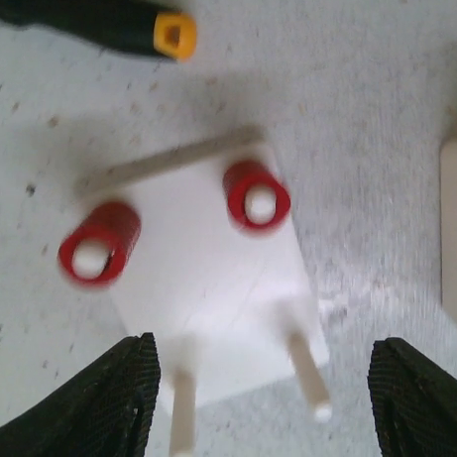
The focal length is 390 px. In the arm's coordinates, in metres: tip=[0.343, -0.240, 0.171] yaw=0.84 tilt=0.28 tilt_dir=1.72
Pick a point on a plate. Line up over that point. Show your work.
Plate: at (221, 298)
Where the gripper would land: (227, 227)
Offset right in the image ~ -0.006 m
Offset up in the image ~ -0.047 m
Image right, in the arm's axes = (cos(yaw), sin(yaw)) = (cos(0.84), sin(0.84)) = (0.667, 0.745)
Image up, in the arm's axes = (-sin(yaw), cos(yaw)) = (-0.745, 0.667)
Move = offset right * image right + offset up * image up = -0.006 * (0.667, 0.745) + (-0.047) * (-0.745, 0.667) = (0.031, -0.036) m
New position = tip + move = (0.343, -0.240) + (0.031, -0.036) = (0.374, -0.276) m
Length of the move = sqrt(0.031**2 + (-0.036)**2) = 0.048 m
Lined up before moving (within 0.02 m)? 0.048 >= 0.02, so no
